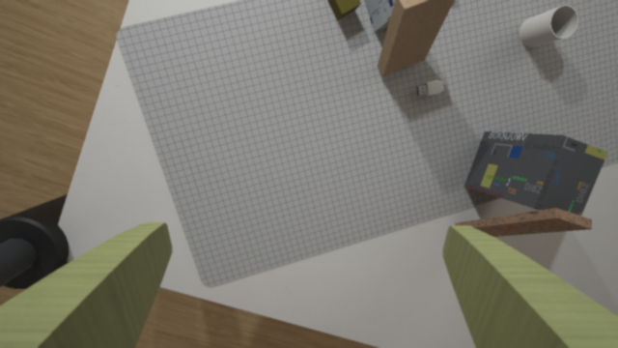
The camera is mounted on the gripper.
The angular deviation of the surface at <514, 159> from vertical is 0°.
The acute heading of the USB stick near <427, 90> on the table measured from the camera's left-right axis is 12°.
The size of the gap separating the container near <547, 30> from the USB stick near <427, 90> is 5 inches.
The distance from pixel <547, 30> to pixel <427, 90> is 6 inches.
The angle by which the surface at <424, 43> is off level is 63°.
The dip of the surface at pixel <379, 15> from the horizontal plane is 90°.
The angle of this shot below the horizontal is 78°.
